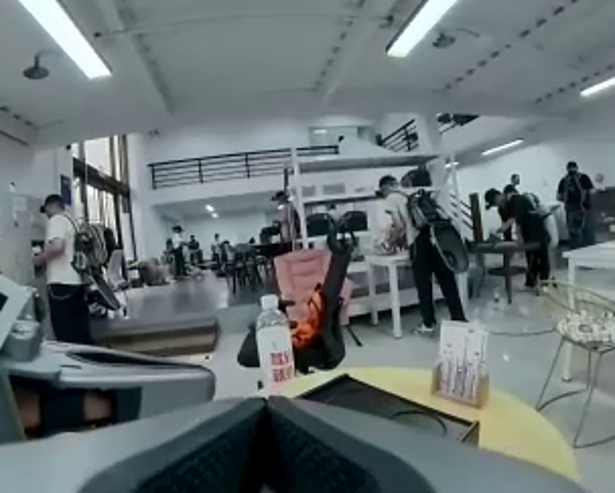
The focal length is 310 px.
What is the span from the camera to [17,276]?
2.225 m

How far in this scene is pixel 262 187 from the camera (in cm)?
463.2

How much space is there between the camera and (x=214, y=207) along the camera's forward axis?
4.680 metres

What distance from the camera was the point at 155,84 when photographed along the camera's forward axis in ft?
8.763

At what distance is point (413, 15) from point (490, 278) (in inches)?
145.53

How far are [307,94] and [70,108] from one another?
2969 mm

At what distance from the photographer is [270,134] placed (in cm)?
462.4

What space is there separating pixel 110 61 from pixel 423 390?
3.388 meters

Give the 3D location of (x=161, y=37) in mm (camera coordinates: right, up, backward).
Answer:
(-1236, 1848, -2209)

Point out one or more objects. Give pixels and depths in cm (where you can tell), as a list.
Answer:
- clear water bottle (277,343)
- card stand (459,362): 53.3 cm

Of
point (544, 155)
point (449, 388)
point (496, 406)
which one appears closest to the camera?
point (496, 406)

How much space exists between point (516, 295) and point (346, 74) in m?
3.378

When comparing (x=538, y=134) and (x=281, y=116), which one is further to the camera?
(x=538, y=134)

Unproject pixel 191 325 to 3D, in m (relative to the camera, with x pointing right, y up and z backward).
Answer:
(-1.248, -0.865, -3.126)

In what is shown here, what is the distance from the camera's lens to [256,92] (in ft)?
11.883

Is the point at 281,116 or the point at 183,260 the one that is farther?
the point at 183,260

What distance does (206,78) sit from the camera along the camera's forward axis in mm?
3061

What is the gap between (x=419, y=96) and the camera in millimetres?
4044
